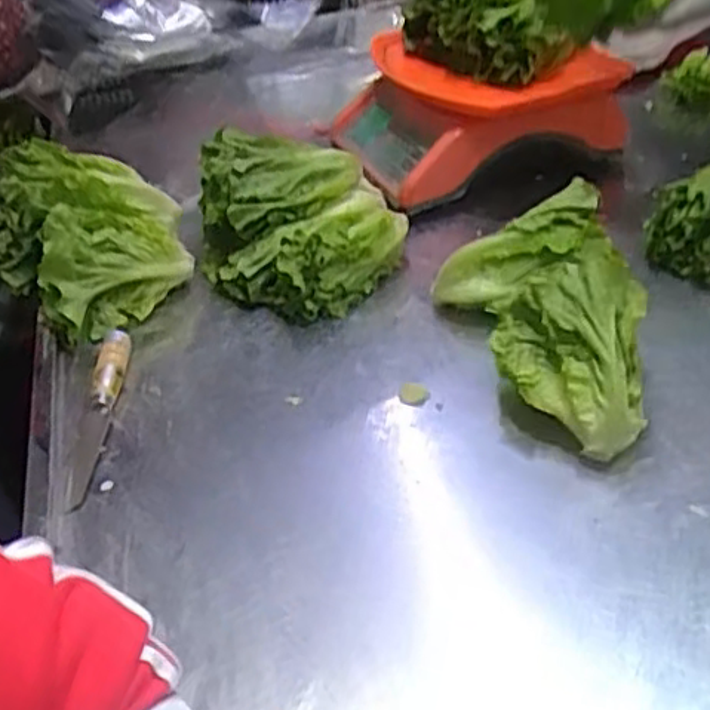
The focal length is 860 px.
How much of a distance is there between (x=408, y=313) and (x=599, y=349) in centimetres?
23.3

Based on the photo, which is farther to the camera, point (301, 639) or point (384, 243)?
point (384, 243)

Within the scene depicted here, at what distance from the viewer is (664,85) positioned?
3.888 feet

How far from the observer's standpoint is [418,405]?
2.347 feet

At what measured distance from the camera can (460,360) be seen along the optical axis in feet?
2.487

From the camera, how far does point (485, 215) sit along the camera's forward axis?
960 millimetres

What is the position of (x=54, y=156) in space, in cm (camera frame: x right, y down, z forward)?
(-33.1, -21.8, 94.1)

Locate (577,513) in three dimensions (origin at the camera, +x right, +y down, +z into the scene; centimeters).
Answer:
(15.6, 11.2, 60.7)

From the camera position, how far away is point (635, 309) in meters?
0.628

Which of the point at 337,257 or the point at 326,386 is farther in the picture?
the point at 337,257

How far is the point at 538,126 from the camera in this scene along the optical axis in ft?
3.193

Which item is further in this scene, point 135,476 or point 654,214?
point 654,214

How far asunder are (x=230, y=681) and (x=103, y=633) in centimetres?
20.2

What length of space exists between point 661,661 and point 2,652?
1.236 ft

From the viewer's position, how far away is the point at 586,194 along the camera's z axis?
2.581 ft

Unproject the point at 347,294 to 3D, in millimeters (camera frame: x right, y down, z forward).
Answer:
(-7, -59, 840)

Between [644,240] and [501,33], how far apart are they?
0.269m

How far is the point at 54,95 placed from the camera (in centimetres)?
123.8

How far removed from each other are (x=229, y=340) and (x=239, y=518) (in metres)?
0.225

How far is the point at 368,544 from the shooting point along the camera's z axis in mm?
614

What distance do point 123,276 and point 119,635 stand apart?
54.9 cm

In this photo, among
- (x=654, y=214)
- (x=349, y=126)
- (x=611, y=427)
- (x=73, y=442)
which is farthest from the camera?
(x=349, y=126)

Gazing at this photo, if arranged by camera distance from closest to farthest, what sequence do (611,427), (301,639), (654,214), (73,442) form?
(301,639)
(611,427)
(73,442)
(654,214)
